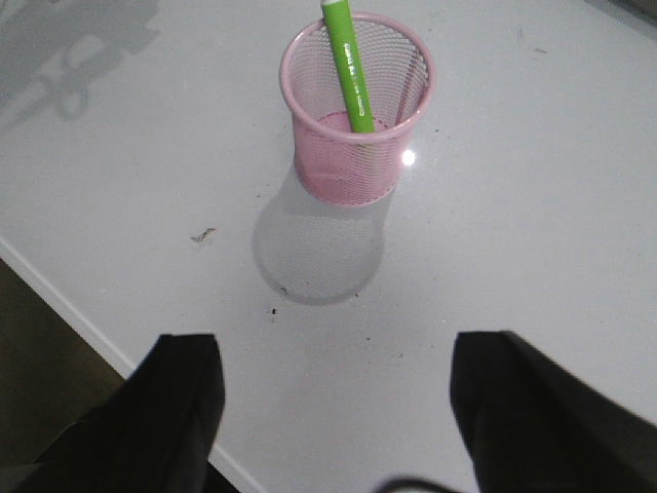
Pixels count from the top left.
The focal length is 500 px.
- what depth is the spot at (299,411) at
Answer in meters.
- Maybe 0.315m.
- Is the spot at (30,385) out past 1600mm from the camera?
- Nope
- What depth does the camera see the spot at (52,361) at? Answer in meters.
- 1.083m or so.
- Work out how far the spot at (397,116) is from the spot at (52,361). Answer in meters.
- Around 1.024m.
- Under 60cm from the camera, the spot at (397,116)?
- Yep
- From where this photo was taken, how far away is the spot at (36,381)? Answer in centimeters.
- Around 106.7cm.
